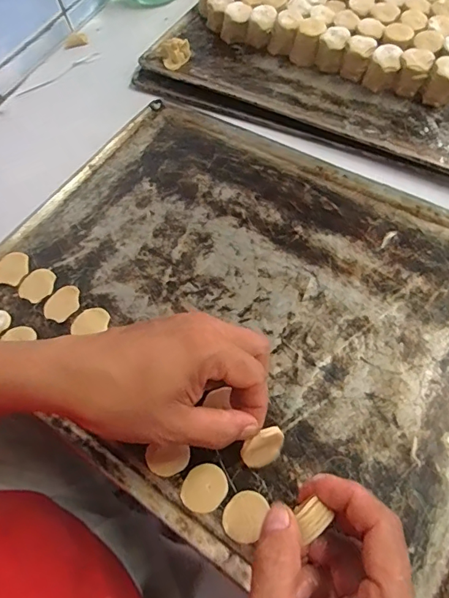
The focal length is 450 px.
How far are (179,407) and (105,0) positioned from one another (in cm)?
65.2

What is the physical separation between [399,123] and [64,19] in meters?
0.482

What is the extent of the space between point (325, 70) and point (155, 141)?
21.5cm

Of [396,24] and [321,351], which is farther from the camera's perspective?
[396,24]

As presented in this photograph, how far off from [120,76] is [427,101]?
0.373m

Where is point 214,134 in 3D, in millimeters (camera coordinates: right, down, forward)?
(-11, -186, 483)

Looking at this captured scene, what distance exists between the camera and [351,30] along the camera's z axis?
0.465 m

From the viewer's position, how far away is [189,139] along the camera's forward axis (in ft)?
1.583

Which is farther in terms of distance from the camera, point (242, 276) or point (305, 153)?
point (305, 153)

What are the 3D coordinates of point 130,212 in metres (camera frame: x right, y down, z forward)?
(-0.094, -0.089, 0.450)

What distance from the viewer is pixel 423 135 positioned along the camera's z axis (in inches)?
16.89

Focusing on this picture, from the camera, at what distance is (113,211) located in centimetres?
45.4

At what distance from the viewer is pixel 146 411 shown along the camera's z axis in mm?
272

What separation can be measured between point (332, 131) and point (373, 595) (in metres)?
0.392

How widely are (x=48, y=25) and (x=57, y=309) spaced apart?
16.71 inches

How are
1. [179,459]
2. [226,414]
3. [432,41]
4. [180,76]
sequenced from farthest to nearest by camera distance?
[180,76]
[432,41]
[179,459]
[226,414]

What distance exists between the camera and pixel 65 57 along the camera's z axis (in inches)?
23.35

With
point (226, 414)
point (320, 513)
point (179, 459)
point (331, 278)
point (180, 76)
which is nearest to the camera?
point (320, 513)

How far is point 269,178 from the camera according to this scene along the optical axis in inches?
17.64

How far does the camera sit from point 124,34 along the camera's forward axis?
0.600m

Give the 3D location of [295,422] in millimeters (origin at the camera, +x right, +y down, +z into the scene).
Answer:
(54, 89, 339)

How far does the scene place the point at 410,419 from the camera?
0.325 meters

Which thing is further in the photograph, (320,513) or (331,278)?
(331,278)
